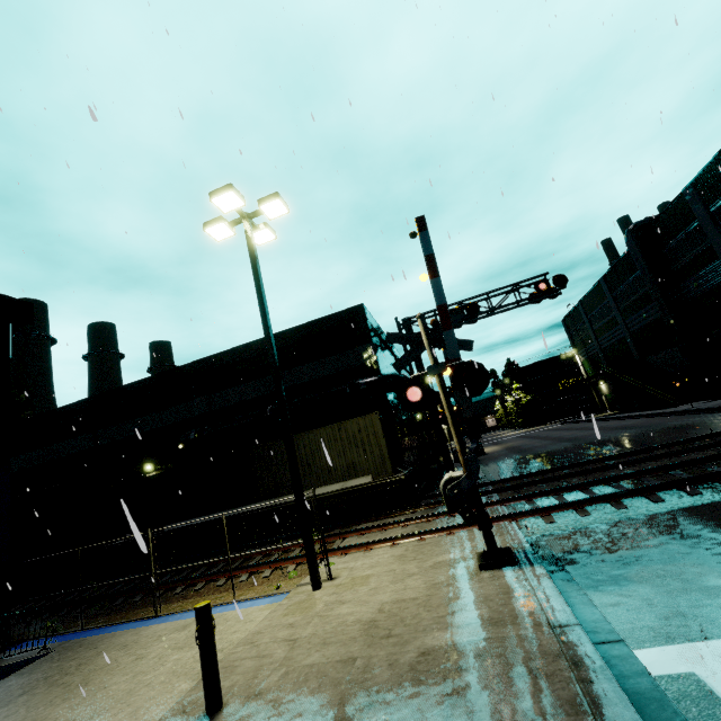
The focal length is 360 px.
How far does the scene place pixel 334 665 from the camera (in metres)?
4.80

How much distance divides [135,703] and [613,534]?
898cm

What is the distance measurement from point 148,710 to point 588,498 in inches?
381

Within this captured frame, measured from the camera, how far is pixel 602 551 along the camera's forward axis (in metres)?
6.84

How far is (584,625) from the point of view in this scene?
181 inches

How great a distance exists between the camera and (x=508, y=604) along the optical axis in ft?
17.1

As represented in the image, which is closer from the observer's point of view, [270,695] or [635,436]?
[270,695]

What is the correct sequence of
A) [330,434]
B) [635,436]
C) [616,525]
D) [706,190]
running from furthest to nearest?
[706,190] > [635,436] > [330,434] > [616,525]

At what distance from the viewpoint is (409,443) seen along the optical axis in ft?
80.3

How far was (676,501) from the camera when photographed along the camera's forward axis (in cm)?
816

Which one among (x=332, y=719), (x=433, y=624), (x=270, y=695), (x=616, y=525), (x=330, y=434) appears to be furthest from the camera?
(x=330, y=434)

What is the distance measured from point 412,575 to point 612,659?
157 inches

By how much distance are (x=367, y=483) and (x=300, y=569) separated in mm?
4805

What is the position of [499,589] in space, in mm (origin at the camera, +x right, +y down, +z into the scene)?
(2218, 3654, 5746)

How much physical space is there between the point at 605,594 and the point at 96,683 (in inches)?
340

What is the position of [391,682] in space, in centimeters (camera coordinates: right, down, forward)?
(36, 370, 415)

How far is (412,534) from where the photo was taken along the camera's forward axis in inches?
391

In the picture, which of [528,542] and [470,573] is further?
[528,542]

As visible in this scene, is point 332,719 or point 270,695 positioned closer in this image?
point 332,719

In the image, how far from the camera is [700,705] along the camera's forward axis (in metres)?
3.19

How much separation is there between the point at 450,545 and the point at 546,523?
245 cm

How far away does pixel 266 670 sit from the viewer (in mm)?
5098

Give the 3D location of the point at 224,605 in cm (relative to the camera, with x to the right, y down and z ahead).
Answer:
(-333, 601, 884)
